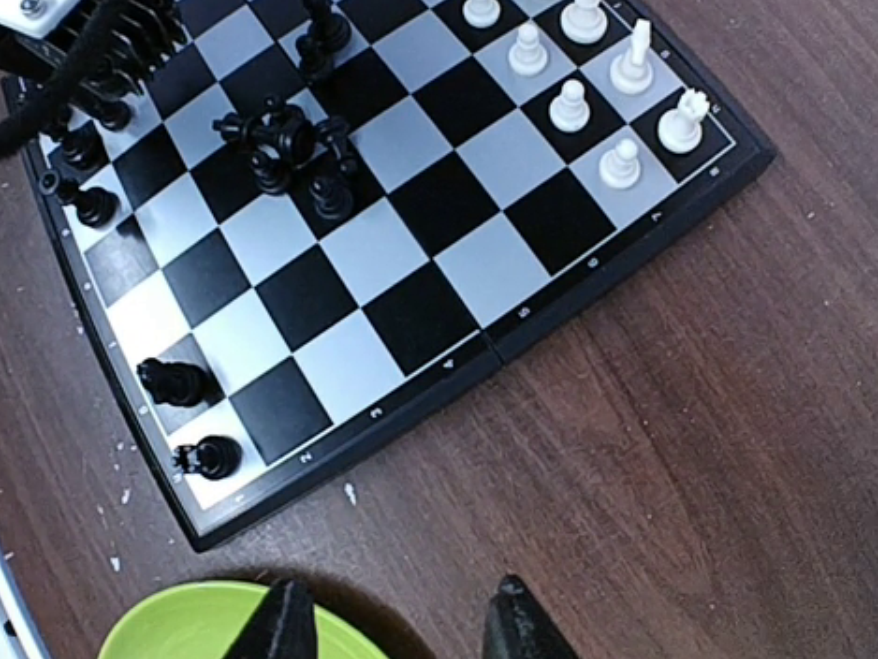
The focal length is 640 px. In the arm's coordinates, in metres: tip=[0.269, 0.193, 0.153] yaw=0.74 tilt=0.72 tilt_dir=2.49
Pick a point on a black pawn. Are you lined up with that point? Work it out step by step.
Black pawn: pixel (92, 203)
Spot straight below the gripper: (457, 517)
Error right in the image ≈ -0.152 m
Error up in the image ≈ 0.130 m
Image right, in the arm's axes = (cos(yaw), sin(yaw)) = (cos(0.74), sin(0.74)) = (0.738, 0.674)
Image up, in the arm's axes = (-sin(yaw), cos(yaw)) = (-0.674, 0.738)
Move = error right × image right + error up × image up = -0.152 × (0.738, 0.674) + 0.130 × (-0.674, 0.738) = (-0.200, -0.007) m
New position = tip + move = (0.269, 0.193) + (-0.200, -0.007) = (0.069, 0.186) m
Length of the move = √((-0.200)² + (-0.007)²) = 0.200 m
Lined up (within 0.02 m)? 0.200 ≥ 0.02, so no
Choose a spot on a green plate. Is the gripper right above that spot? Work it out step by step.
Green plate: pixel (160, 654)
Spot straight below the gripper: (457, 517)
Error right in the image ≈ -0.125 m
Error up in the image ≈ -0.066 m
Image right, in the arm's axes = (cos(yaw), sin(yaw)) = (cos(0.74), sin(0.74)) = (0.738, 0.674)
Image up, in the arm's axes = (-sin(yaw), cos(yaw)) = (-0.674, 0.738)
Move = error right × image right + error up × image up = -0.125 × (0.738, 0.674) + (-0.066) × (-0.674, 0.738) = (-0.048, -0.133) m
New position = tip + move = (0.269, 0.193) + (-0.048, -0.133) = (0.221, 0.060) m
Length of the move = √((-0.048)² + (-0.133)²) = 0.141 m
Lined up (within 0.02 m)? 0.141 ≥ 0.02, so no
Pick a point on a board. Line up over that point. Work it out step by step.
Board: pixel (334, 334)
Spot straight below the gripper: (457, 517)
Error right in the image ≈ -0.042 m
Error up in the image ≈ 0.070 m
Image right, in the arm's axes = (cos(yaw), sin(yaw)) = (cos(0.74), sin(0.74)) = (0.738, 0.674)
Image up, in the arm's axes = (-sin(yaw), cos(yaw)) = (-0.674, 0.738)
Move = error right × image right + error up × image up = -0.042 × (0.738, 0.674) + 0.070 × (-0.674, 0.738) = (-0.078, 0.023) m
New position = tip + move = (0.269, 0.193) + (-0.078, 0.023) = (0.191, 0.216) m
Length of the move = √((-0.078)² + 0.023²) = 0.081 m
Lined up before the move (within 0.02 m)? 0.081 ≥ 0.02, so no
